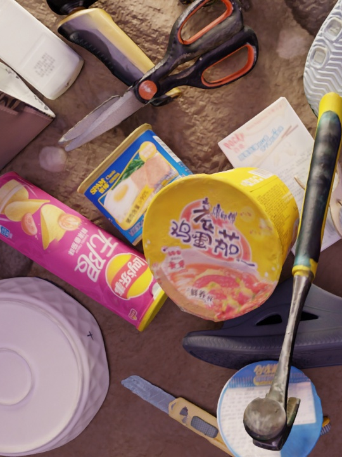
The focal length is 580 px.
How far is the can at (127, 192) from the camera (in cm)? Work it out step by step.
Opposite edges: (170, 149), (105, 217)
Physical size ≈ 9.9 cm
Size in pixels = sqrt((170 - 105)^2 + (217 - 149)^2) = 94 px
Depth = focal length * physical size / size in pixels = 580 * 9.9 / 94 = 61.1 cm
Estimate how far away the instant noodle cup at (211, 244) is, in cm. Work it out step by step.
Opposite edges: (142, 236), (296, 236)
Physical size ≈ 15.0 cm
Size in pixels = 296 - 142 = 154 px
Depth = focal length * physical size / size in pixels = 580 * 15.0 / 154 = 56.5 cm
